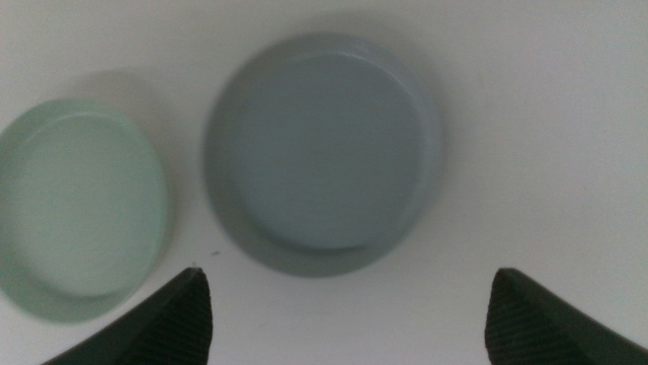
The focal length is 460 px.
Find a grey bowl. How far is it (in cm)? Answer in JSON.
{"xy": [319, 153], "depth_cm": 35.5}
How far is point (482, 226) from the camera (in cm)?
32.5
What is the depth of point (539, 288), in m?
0.10
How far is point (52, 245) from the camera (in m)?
0.41
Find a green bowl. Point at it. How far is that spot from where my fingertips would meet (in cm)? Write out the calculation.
Where the fingertips would meet: at (345, 308), depth ≈ 11.9 cm
Green bowl: at (81, 203), depth ≈ 40.2 cm
Forward = object depth − fingertip depth = 40.2 − 11.9 = 28.3 cm
Right of the fingertips ≈ -21.4 cm
Down from the fingertips ≈ -1.6 cm
Distance = √(forward² + right² + down²) = √(28.3² + (-21.4)² + (-1.6)²) = 35.5 cm
